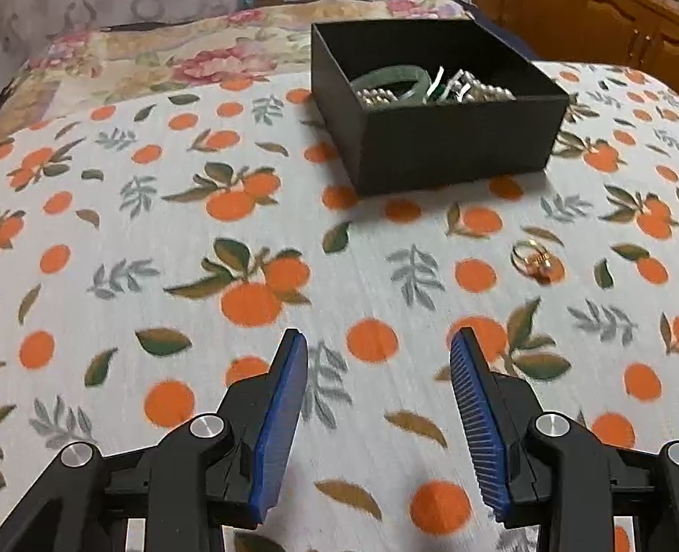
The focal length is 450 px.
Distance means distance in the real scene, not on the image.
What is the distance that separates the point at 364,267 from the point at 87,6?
210.2 centimetres

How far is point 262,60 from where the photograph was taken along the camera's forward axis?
1002 millimetres

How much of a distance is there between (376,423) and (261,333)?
6.1 cm

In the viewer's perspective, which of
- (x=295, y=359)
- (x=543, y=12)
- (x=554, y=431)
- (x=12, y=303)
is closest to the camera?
(x=554, y=431)

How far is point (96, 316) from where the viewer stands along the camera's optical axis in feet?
0.625

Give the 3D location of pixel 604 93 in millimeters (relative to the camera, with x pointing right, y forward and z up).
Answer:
(248, 345, 168)

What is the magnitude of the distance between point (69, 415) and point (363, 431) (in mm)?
122

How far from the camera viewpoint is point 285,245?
220 mm

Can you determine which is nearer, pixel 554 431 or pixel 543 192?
pixel 554 431

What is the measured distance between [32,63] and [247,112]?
117.9cm

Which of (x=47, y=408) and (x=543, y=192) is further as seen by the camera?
(x=543, y=192)

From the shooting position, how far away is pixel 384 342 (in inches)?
7.35

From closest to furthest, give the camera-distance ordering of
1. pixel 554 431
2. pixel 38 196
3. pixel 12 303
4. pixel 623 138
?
pixel 554 431
pixel 12 303
pixel 38 196
pixel 623 138

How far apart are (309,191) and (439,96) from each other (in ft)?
0.365

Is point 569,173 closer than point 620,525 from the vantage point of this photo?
No

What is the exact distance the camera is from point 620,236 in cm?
22.7

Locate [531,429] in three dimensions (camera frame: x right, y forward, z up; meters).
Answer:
(0.035, 0.076, -0.030)

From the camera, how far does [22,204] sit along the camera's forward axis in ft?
0.783

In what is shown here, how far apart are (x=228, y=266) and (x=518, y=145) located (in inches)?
6.86

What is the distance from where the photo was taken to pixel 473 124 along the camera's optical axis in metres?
0.217

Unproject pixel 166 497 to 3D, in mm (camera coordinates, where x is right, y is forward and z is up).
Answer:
(-29, 64, -37)

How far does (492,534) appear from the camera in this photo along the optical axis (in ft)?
0.440

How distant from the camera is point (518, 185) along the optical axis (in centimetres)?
25.3
